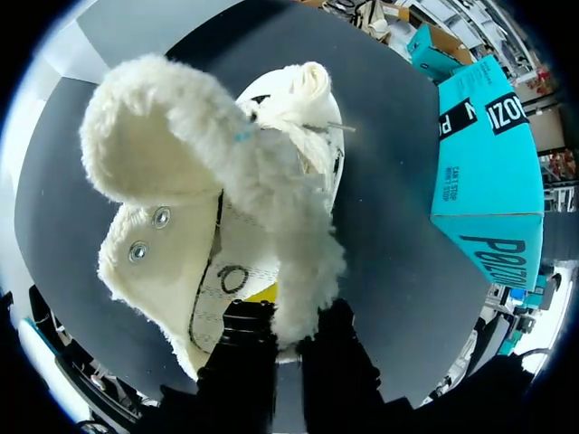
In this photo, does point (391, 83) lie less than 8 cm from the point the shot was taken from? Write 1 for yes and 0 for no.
0
